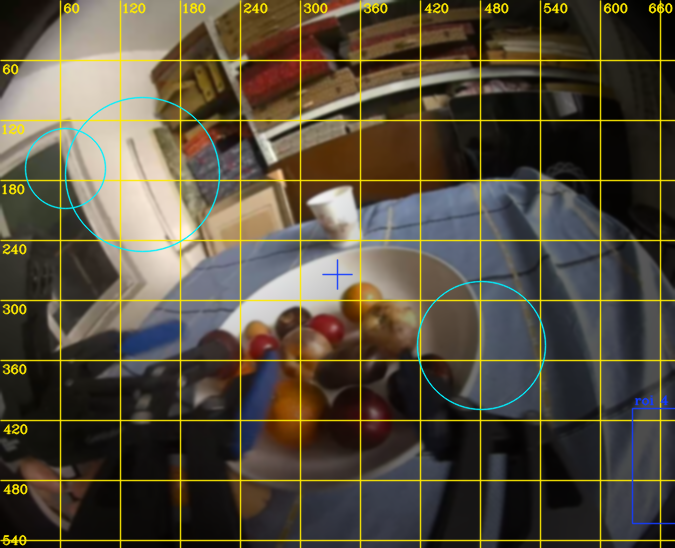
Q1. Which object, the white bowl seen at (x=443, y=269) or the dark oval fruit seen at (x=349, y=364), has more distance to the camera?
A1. the white bowl

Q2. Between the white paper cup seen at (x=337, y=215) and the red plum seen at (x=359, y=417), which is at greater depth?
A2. the white paper cup

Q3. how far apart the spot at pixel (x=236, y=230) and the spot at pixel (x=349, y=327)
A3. 1354 mm

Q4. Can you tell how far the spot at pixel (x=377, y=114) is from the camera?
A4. 1057 mm

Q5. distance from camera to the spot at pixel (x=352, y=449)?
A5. 132 mm

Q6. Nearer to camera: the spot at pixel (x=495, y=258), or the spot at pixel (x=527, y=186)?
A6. the spot at pixel (x=495, y=258)

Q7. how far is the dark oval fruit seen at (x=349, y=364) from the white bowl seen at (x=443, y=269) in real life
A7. 124 mm

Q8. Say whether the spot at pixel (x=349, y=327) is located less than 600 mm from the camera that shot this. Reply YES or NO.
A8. YES

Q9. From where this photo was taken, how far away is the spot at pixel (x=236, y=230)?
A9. 1400 mm

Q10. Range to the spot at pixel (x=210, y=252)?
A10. 1517 mm

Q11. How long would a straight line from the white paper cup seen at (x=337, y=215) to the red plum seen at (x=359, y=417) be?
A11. 308 mm

